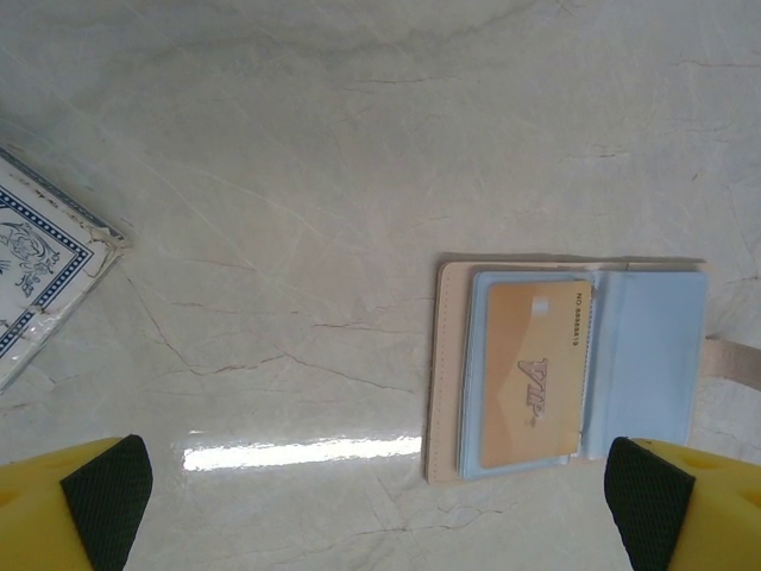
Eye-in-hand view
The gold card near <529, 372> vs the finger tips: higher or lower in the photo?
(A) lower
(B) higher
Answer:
B
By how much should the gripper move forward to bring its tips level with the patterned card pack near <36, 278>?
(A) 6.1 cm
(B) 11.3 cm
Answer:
A
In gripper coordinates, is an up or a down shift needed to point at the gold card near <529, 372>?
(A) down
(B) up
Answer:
A
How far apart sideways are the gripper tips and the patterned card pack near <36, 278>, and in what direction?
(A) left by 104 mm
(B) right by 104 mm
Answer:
A
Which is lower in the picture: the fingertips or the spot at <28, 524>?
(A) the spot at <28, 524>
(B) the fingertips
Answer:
A
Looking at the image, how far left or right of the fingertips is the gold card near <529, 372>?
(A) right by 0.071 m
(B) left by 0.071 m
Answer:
A
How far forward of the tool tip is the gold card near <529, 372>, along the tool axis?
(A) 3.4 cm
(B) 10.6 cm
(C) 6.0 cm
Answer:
B
